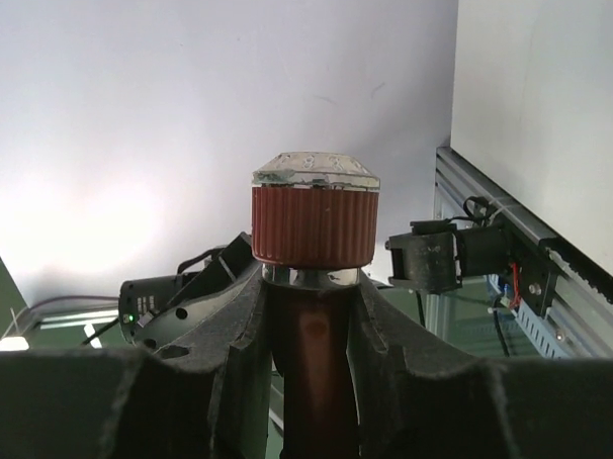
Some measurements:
> Estimate the camera's range to the surface at (93, 150). In millimetres, please. Number only.
741
> Less than 1000 mm from the camera: is that where the surface at (303, 47) is? (yes/no)
yes
> Which is the more faraway one, the surface at (482, 43) or the surface at (379, 222)?
surface at (379, 222)
> Which of the two, the surface at (359, 320) or the surface at (19, 214), is further from the camera?
surface at (19, 214)
> From the viewpoint of this shot, is the surface at (221, 146) under 400 mm away? (yes/no)
no
> How much is the distance from the surface at (482, 43) to the surface at (19, 214), in millimetres? Number only.
882
